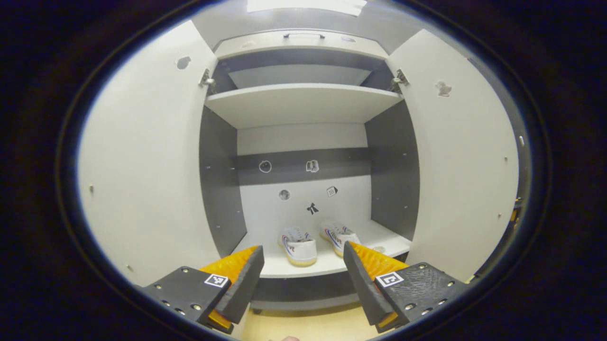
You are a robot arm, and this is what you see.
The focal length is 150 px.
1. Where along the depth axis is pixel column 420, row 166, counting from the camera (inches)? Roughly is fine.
Around 12 inches
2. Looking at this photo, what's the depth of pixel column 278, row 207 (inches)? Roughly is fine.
Around 23 inches
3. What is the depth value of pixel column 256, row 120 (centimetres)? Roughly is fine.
Around 48 centimetres
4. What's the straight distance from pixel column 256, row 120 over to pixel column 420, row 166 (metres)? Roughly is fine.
Around 0.53 metres
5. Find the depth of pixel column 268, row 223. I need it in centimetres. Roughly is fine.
Around 57 centimetres
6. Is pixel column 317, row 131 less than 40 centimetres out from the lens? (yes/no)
No
